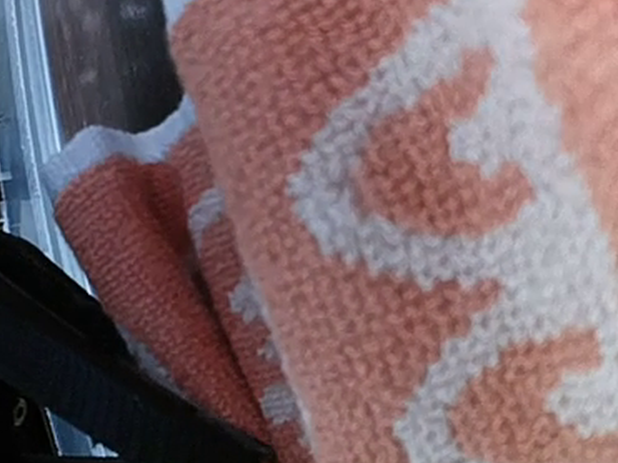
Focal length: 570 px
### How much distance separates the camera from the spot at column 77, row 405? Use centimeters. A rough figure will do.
7 centimeters

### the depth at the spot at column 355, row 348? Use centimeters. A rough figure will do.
5 centimeters

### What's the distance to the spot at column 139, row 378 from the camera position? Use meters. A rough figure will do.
0.07 meters

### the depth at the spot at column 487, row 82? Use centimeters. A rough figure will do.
4 centimeters

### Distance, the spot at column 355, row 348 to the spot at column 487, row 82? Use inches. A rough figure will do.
1 inch

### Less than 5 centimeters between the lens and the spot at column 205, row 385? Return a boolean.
false

